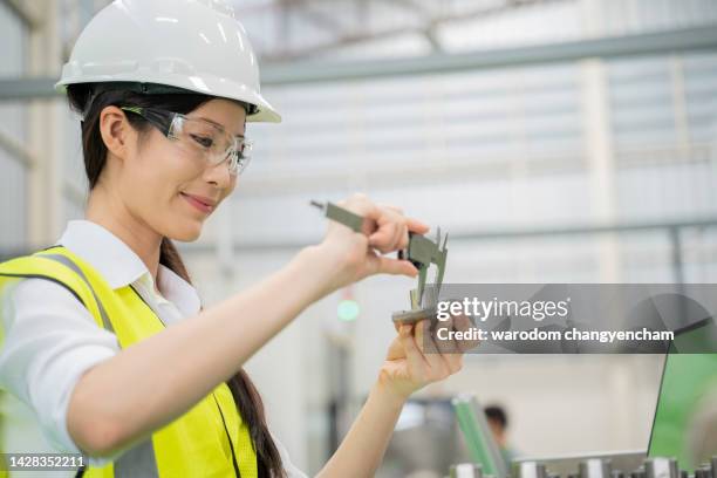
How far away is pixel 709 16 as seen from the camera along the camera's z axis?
7535 mm

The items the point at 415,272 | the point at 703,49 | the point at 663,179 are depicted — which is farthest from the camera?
the point at 663,179

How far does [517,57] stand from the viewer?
2.95 meters

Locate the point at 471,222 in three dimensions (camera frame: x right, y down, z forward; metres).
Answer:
(1.06, -0.16, 8.36)

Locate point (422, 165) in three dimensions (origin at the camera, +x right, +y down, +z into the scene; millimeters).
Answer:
(605, -694, 8438)

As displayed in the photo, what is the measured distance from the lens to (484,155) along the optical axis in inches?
332

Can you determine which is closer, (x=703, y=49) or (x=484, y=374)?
(x=703, y=49)

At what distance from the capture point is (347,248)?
91 cm

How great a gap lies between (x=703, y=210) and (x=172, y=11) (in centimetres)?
704

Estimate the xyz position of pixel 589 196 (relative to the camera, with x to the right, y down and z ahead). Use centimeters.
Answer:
(210, -39, 807)

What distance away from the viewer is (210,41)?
1.23 m

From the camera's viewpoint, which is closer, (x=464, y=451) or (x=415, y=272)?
(x=415, y=272)

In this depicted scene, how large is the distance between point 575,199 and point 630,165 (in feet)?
1.86

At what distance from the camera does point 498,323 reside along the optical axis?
1092mm

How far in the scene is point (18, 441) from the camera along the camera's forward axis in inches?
42.4

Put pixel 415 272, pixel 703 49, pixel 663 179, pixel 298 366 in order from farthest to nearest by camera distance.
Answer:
pixel 663 179
pixel 298 366
pixel 703 49
pixel 415 272

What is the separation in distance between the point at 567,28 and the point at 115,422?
8.16 metres

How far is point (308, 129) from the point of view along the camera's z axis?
9.01m

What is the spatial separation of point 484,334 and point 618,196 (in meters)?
7.10

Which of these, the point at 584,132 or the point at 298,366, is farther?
the point at 584,132

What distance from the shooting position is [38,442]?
1.07m

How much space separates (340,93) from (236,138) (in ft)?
26.0

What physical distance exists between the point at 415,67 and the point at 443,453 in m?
4.41
